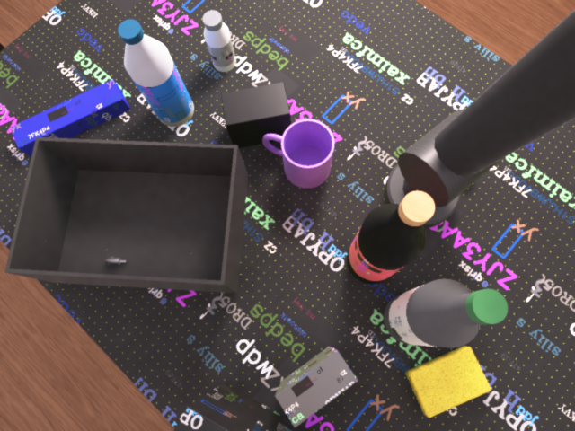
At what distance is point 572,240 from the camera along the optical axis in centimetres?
68.8

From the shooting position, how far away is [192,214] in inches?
28.31

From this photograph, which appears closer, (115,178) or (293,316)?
(293,316)

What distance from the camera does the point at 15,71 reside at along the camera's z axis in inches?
31.87

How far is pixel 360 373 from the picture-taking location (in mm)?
646

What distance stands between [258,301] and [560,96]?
49.0 centimetres

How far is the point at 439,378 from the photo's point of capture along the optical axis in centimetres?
61.6

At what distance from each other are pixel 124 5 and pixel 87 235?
45.9 centimetres

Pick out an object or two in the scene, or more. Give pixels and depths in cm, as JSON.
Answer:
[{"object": "box", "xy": [72, 116], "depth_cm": 73.6}, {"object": "bottle", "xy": [442, 313], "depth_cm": 44.4}, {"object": "sponge", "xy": [447, 381], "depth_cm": 61.5}]

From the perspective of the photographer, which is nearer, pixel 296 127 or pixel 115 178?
pixel 296 127

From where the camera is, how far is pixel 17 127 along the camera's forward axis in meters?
0.735

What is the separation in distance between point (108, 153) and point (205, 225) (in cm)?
18.7

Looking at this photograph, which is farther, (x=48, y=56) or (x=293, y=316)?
(x=48, y=56)

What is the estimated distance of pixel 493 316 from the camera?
372 millimetres

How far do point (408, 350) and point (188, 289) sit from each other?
35.0 centimetres

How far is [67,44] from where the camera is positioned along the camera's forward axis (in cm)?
82.1

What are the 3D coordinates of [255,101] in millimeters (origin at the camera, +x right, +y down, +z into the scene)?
(-50, -179, 674)

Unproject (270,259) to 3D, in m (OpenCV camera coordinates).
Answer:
(-0.027, 0.072, 0.697)
